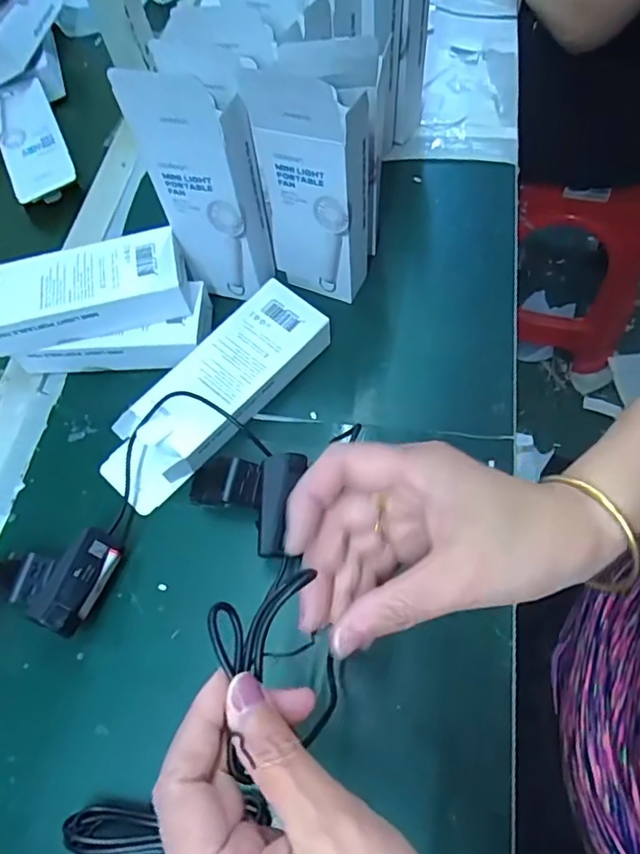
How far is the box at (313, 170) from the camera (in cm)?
43.5
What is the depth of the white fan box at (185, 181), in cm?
42.5
